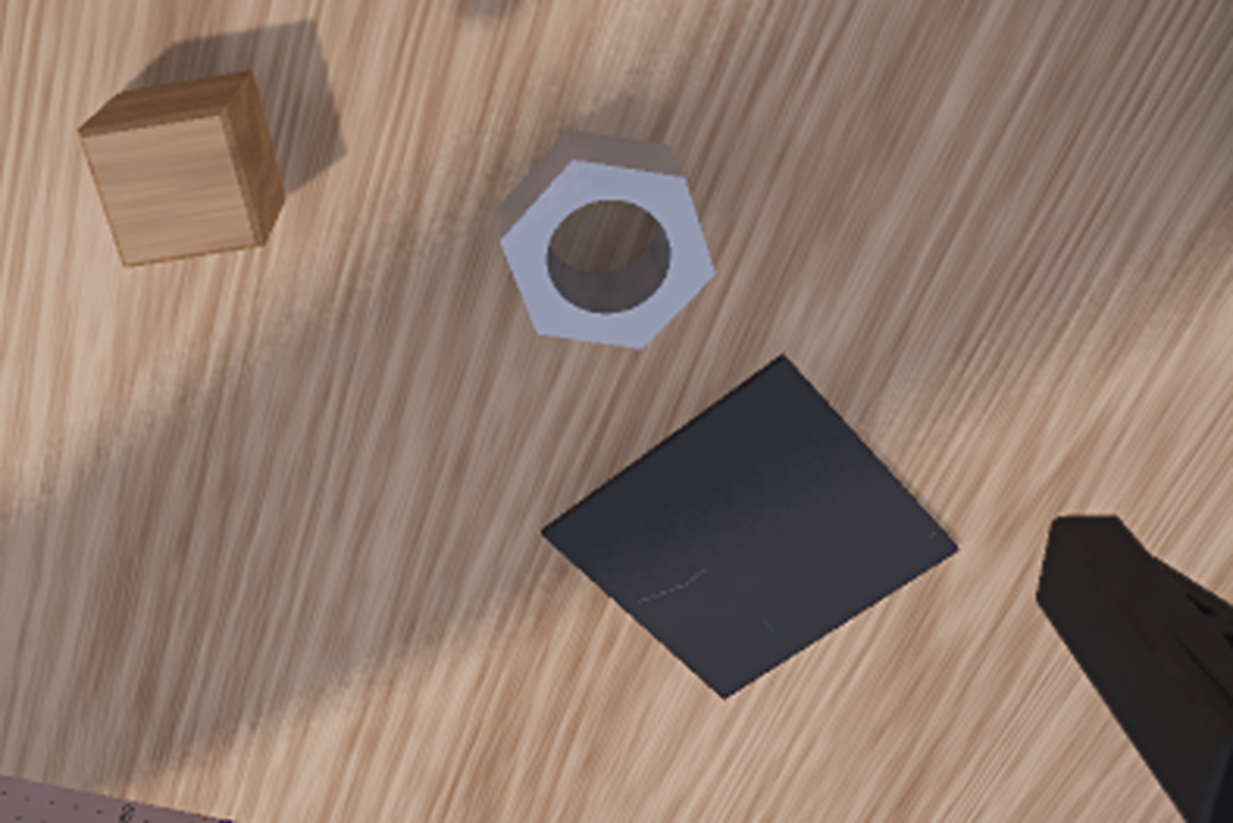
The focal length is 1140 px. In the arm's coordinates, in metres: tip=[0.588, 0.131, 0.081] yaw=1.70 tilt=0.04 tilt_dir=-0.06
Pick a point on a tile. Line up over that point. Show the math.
Tile: pixel (752, 530)
Going straight down, the gripper lands at: (502, 239)
Gap right in the picture ~ 0.050 m
Gap up in the picture ~ -0.072 m
Picture right, in the arm's axes = (cos(yaw), sin(yaw)) = (cos(1.70), sin(1.70)) = (-0.129, 0.992)
Picture up, in the arm's axes = (-sin(yaw), cos(yaw)) = (-0.992, -0.129)
Move = gap right * picture right + gap up * picture up = 0.050 * (-0.129, 0.992) + (-0.072) * (-0.992, -0.129) = (0.065, 0.059) m
New position = tip + move = (0.588, 0.131) + (0.065, 0.059) = (0.653, 0.190) m
Length of the move = sqrt(0.065**2 + 0.059**2) = 0.088 m
Lined up already (within 0.02 m)? 0.088 >= 0.02, so no
